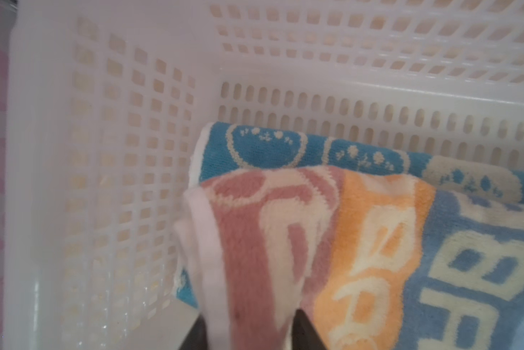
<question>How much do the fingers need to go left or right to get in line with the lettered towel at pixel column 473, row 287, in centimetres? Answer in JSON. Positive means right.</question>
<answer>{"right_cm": 12.4}</answer>
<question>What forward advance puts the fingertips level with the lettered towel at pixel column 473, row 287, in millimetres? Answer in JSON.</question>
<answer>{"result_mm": 32}</answer>
